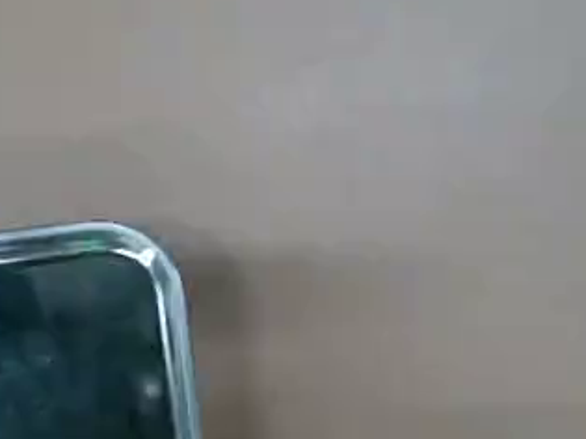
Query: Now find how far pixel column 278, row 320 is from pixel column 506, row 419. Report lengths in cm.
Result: 9.2
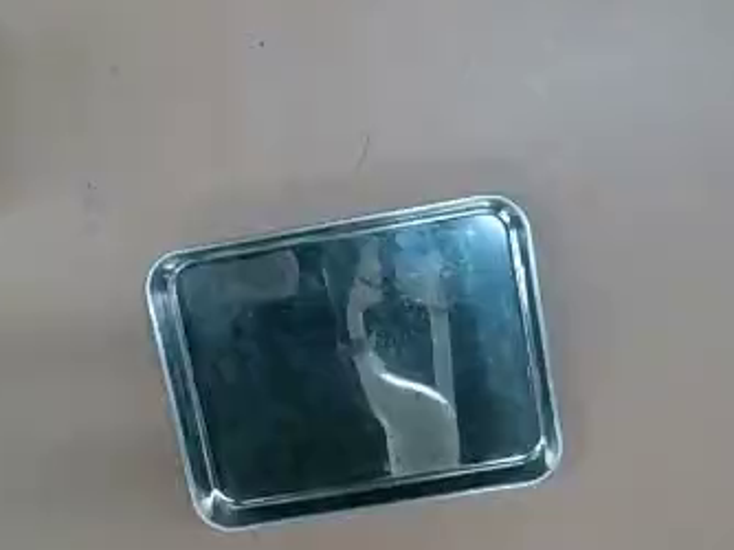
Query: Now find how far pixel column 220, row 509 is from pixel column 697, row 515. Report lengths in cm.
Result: 34.4
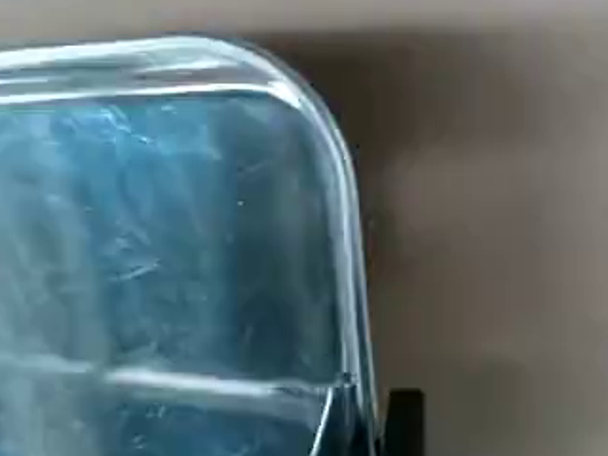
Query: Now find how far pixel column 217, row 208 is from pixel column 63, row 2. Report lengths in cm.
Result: 6.1
